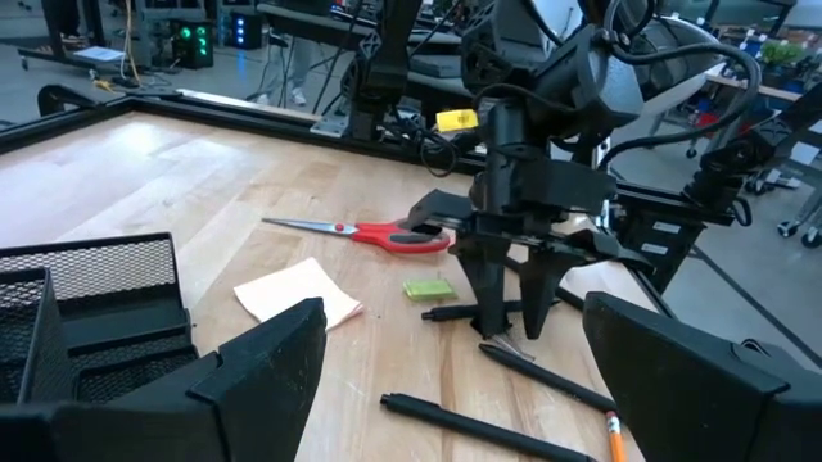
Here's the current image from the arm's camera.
**Does reaching the red-handled scissors @ (398, 239) mean moving the hand left or right?**
left

**Does reaching the orange pencil @ (614, 434) mean moving the hand left or right?**
right

**Does reaching the organizer @ (35, 366) mean moving the hand left or right?**
left

